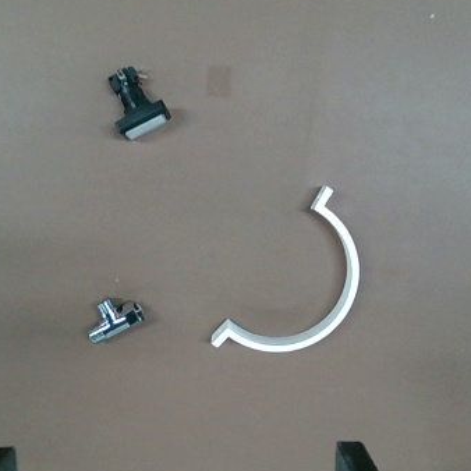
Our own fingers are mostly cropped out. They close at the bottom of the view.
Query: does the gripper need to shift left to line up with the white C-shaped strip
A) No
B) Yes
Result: A
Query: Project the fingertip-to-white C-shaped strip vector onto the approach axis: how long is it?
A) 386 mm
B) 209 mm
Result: A
